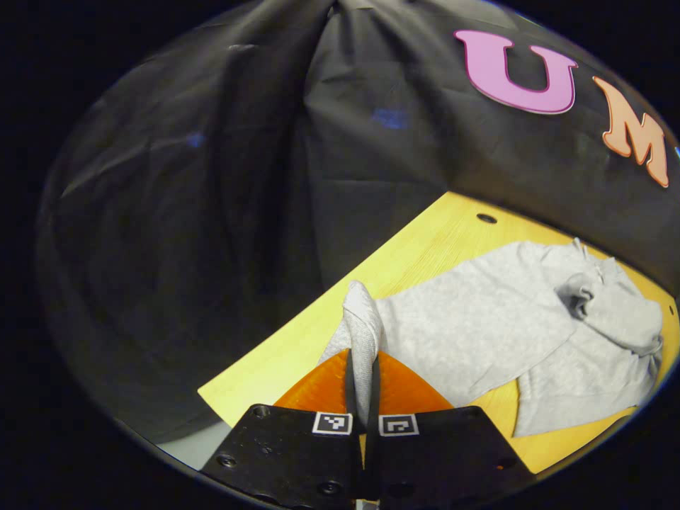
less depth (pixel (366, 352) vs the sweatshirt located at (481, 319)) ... pixel (366, 352)
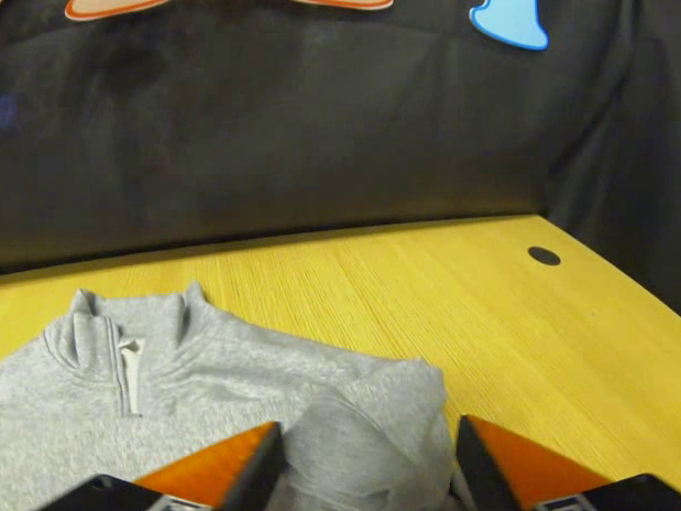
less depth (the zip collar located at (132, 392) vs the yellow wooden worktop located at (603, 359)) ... the zip collar
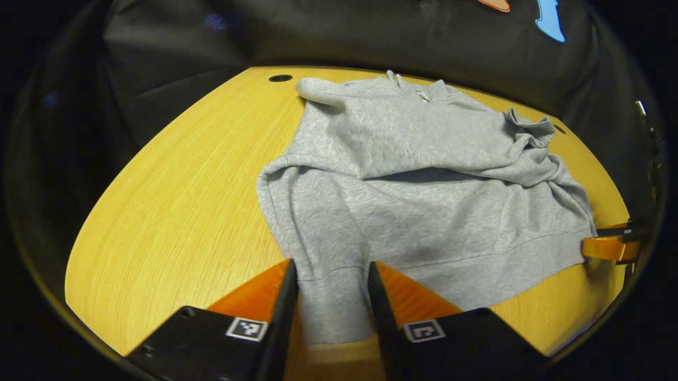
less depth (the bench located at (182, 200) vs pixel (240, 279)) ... pixel (240, 279)
